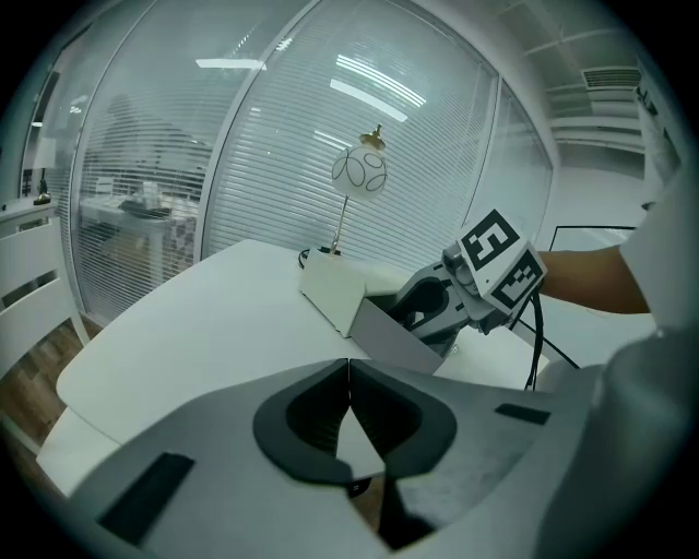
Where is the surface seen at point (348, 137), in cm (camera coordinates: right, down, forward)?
(-0.1, -50.5, 47.8)

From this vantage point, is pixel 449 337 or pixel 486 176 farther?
pixel 486 176

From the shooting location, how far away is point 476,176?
63.2cm

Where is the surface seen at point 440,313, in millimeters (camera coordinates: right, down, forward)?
(109, 42, 179)

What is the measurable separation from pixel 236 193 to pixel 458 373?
0.77 m

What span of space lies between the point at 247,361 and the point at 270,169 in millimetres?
590

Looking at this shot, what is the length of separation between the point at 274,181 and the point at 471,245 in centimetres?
59.5

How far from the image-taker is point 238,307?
0.641 ft

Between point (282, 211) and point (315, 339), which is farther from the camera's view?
point (282, 211)

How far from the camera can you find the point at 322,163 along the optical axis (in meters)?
0.50

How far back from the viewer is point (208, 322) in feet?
0.49

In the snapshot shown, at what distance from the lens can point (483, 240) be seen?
133mm

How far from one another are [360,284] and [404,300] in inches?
2.92

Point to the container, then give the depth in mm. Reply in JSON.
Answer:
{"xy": [333, 289], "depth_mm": 227}

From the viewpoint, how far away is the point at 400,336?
0.542 ft

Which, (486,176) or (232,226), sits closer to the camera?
(232,226)

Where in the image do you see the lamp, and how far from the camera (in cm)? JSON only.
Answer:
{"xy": [360, 171], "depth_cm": 29.6}

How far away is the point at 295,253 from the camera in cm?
52.8

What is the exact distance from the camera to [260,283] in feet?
0.89
